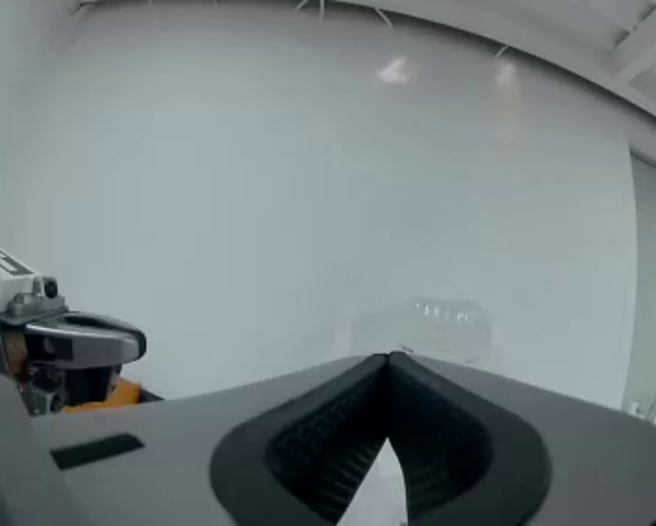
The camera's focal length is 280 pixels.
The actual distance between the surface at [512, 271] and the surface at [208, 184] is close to 51.2 inches.
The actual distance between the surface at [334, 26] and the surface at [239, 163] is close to 34.6 inches.
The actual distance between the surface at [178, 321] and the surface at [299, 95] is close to 41.8 inches.
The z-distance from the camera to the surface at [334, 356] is 40.2 inches.
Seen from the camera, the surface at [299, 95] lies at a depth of 44.6 inches.
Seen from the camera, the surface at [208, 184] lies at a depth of 44.4 inches.
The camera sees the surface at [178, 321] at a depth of 42.8 inches.
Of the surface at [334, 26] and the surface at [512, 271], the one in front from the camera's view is the surface at [512, 271].
